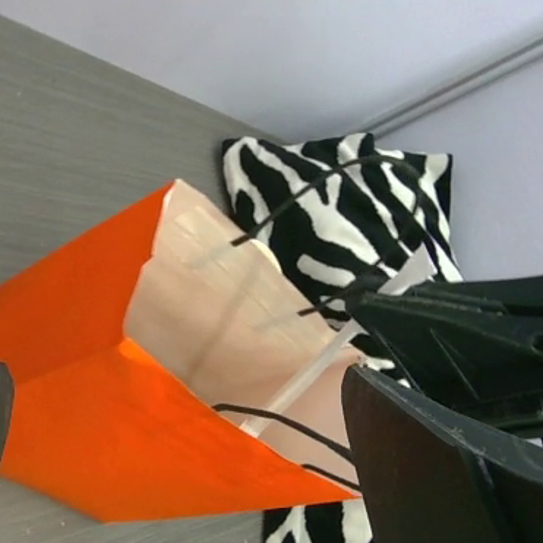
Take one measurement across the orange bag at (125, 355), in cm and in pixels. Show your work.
True span ≈ 22.5 cm
Edges: (43, 259), (256, 508)
Span in the image = √((256 - 43)² + (508 - 259)²) = 328 px
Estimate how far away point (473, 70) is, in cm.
88.4
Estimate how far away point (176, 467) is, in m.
0.35
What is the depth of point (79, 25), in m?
0.66
